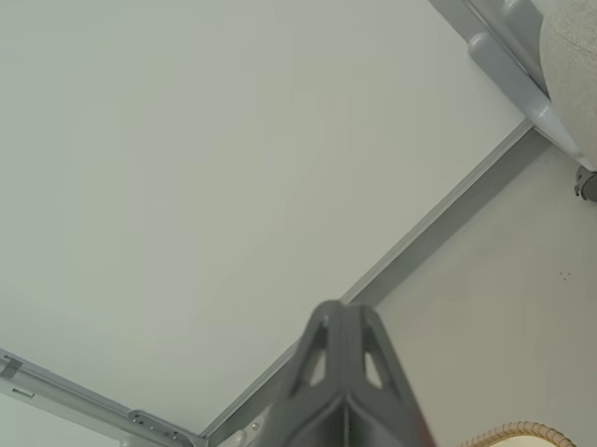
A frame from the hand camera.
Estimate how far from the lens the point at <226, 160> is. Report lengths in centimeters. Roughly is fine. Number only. 88
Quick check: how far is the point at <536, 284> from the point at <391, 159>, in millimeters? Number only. 305
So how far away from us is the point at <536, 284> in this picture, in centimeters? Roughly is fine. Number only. 74
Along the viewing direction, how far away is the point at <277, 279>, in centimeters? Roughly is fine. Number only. 99
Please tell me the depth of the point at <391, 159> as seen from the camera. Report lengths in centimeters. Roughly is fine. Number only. 89
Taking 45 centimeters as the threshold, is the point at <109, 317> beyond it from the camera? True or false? True.
